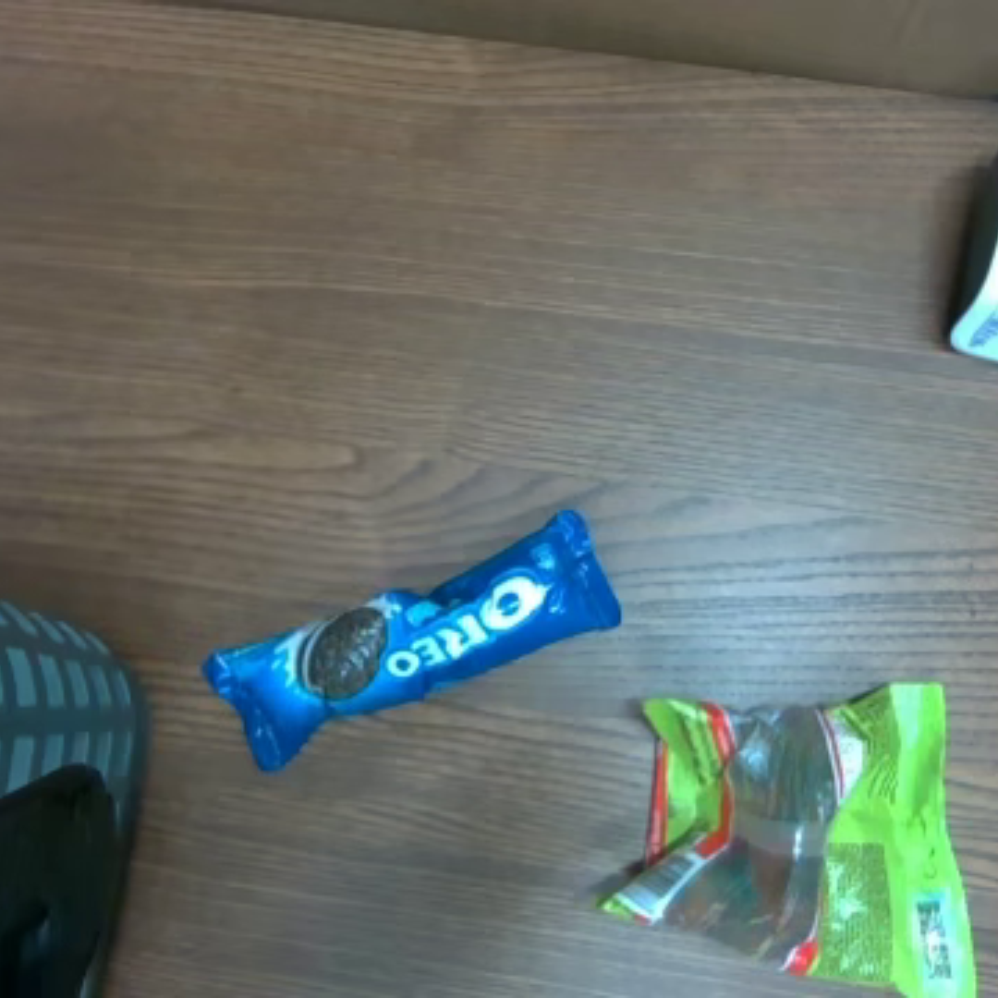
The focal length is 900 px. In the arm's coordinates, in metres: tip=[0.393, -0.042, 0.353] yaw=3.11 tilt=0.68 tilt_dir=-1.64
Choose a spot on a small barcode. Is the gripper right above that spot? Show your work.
Small barcode: at (650, 891)
Spot straight below the gripper: (551, 727)
Offset right in the image ~ 0.044 m
Offset up in the image ~ -0.069 m
Image right, in the arm's axes = (cos(yaw), sin(yaw)) = (cos(3.11), sin(3.11)) = (-1.000, 0.032)
Image up, in the arm's axes = (-sin(yaw), cos(yaw)) = (-0.032, -1.000)
Move = offset right * image right + offset up * image up = 0.044 * (-1.000, 0.032) + (-0.069) * (-0.032, -1.000) = (-0.042, 0.070) m
New position = tip + move = (0.393, -0.042) + (-0.042, 0.070) = (0.351, 0.028) m
Length of the move = sqrt((-0.042)**2 + 0.070**2) = 0.082 m
Lined up (within 0.02 m)? 0.082 >= 0.02, so no
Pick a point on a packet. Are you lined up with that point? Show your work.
Packet: at (799, 835)
Spot straight below the gripper: (551, 727)
Offset right in the image ~ 0.107 m
Offset up in the image ~ -0.044 m
Image right, in the arm's axes = (cos(yaw), sin(yaw)) = (cos(3.11), sin(3.11)) = (-1.000, 0.032)
Image up, in the arm's axes = (-sin(yaw), cos(yaw)) = (-0.032, -1.000)
Move = offset right * image right + offset up * image up = 0.107 * (-1.000, 0.032) + (-0.044) * (-0.032, -1.000) = (-0.106, 0.047) m
New position = tip + move = (0.393, -0.042) + (-0.106, 0.047) = (0.287, 0.005) m
Length of the move = sqrt((-0.106)**2 + 0.047**2) = 0.116 m
Lined up (within 0.02 m)? 0.116 >= 0.02, so no
